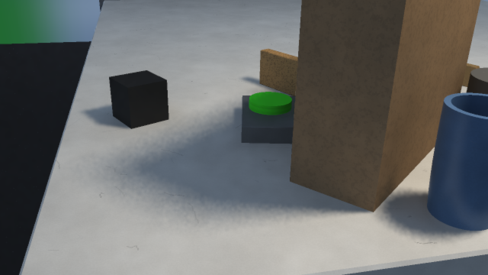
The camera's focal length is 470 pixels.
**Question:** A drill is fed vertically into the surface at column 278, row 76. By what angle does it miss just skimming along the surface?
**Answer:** 0 deg

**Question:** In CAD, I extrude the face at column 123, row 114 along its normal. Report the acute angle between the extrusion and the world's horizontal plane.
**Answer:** 0 deg

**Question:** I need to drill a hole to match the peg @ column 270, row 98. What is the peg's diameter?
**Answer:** 3.9cm

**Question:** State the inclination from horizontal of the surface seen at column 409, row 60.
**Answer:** 90 deg

